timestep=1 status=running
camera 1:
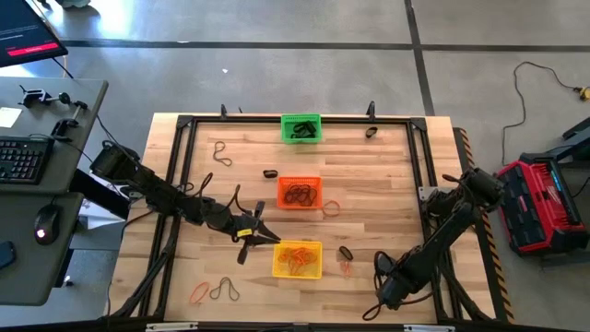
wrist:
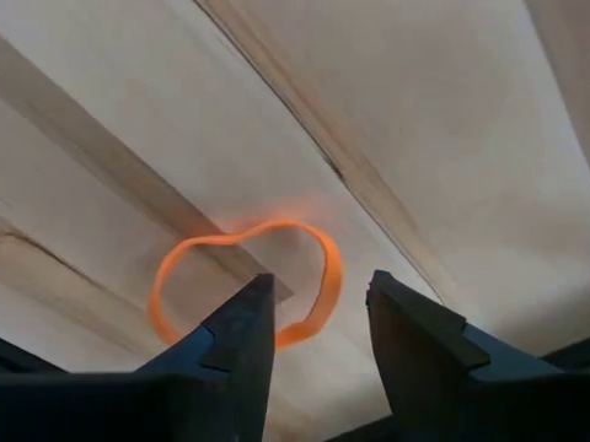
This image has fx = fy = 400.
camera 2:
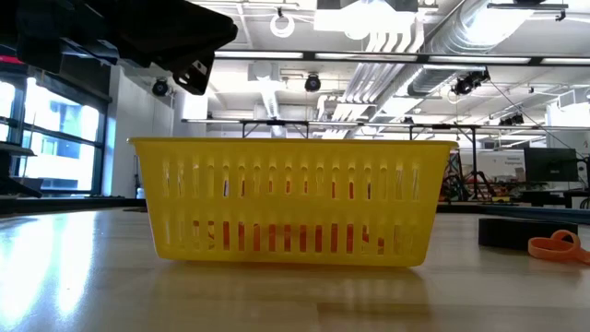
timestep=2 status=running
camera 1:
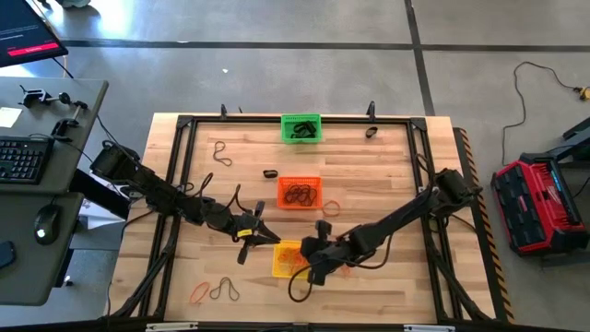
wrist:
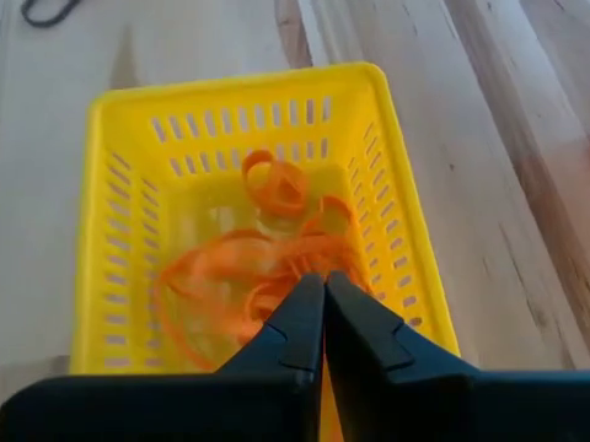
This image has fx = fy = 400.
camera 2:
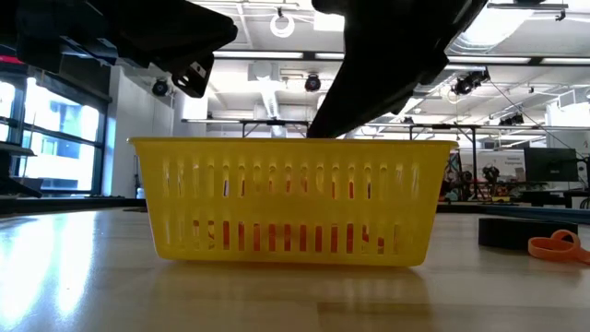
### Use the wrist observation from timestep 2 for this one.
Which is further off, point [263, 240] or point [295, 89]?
point [263, 240]

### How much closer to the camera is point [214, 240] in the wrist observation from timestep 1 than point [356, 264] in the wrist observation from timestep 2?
5.8 cm

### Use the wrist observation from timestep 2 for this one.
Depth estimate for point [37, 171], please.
20.2 cm

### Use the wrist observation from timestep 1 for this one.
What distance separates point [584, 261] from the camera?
12.2 cm

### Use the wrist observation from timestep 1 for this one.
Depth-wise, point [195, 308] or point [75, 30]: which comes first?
point [75, 30]

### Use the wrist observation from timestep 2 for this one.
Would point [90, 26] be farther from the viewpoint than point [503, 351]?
yes

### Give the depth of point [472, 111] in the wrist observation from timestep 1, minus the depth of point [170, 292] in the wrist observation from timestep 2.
-7.9 cm

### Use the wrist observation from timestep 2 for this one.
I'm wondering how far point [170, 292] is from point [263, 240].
4.6 cm

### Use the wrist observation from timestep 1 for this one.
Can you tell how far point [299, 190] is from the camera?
10.5 cm

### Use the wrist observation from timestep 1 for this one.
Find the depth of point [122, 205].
10.6 cm

